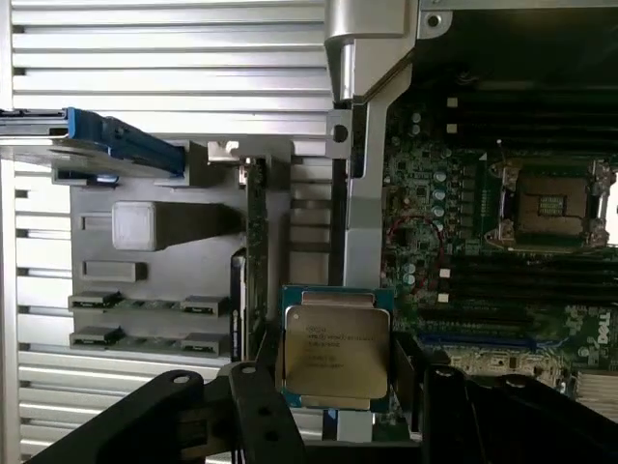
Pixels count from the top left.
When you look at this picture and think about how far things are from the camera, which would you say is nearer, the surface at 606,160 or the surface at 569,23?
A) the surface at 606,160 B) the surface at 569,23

B

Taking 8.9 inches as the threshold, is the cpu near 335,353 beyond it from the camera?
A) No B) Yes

A

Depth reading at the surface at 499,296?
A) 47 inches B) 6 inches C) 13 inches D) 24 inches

C

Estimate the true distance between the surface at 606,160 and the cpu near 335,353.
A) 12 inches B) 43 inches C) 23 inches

A

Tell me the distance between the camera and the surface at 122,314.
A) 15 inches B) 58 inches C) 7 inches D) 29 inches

A

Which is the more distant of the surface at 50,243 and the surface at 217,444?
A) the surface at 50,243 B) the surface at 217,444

A

